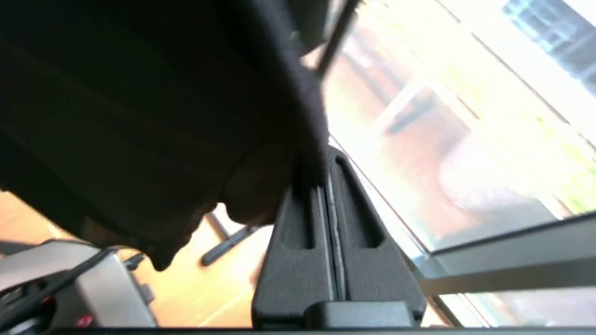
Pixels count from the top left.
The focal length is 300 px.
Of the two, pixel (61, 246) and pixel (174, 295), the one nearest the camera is pixel (61, 246).
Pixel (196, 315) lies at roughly 995 millimetres from the camera.
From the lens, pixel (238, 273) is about 1079 millimetres away.
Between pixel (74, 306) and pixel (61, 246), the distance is 151 millimetres.
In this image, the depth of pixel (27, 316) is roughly 686 millimetres.
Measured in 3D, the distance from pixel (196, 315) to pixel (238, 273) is 190 millimetres.
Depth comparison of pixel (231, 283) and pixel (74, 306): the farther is pixel (231, 283).
